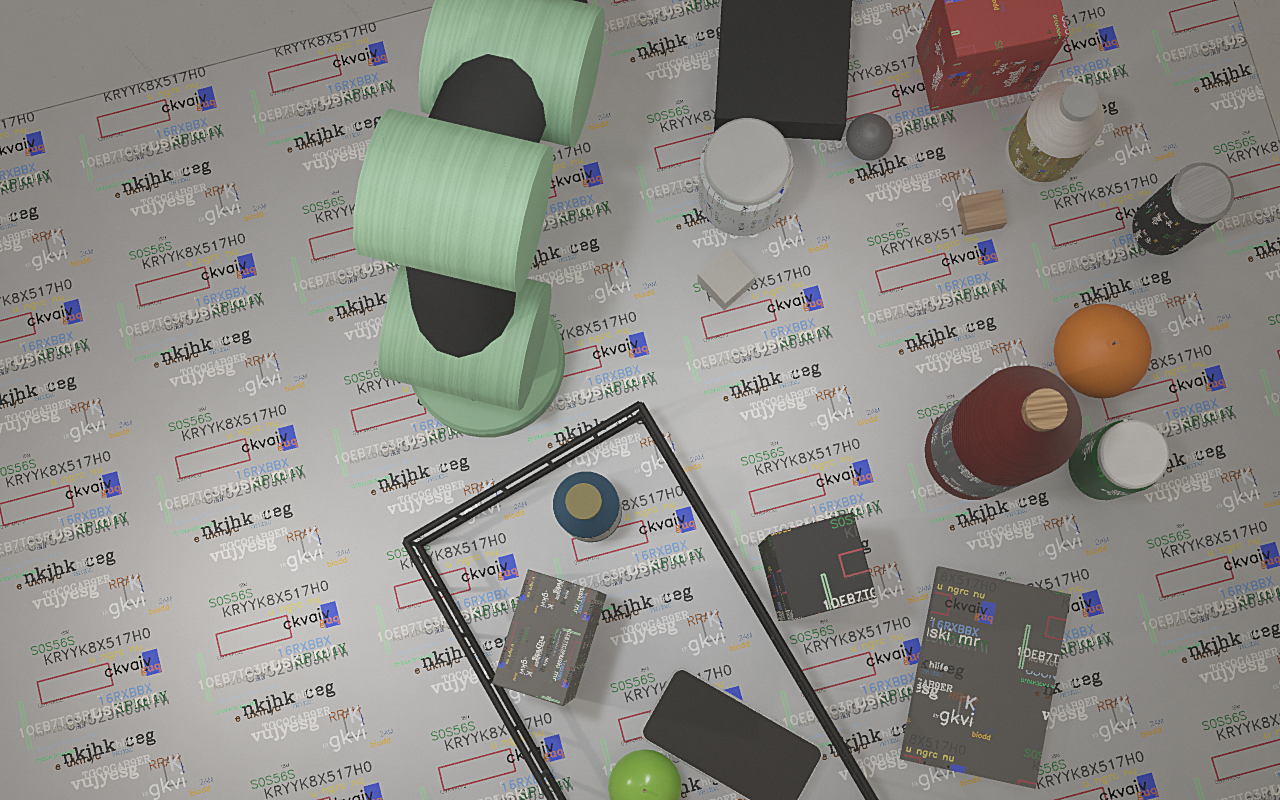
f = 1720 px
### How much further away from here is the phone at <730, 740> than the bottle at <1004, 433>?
0.23 m

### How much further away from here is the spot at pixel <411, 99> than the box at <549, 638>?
0.23 m

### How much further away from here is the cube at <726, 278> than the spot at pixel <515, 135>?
0.32 m

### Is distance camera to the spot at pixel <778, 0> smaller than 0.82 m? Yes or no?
no

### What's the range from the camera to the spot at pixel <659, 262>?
1.59 m

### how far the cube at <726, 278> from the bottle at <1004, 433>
0.35 m

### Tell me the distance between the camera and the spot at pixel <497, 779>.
1.53 m

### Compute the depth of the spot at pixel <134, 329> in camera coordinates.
1.59 m

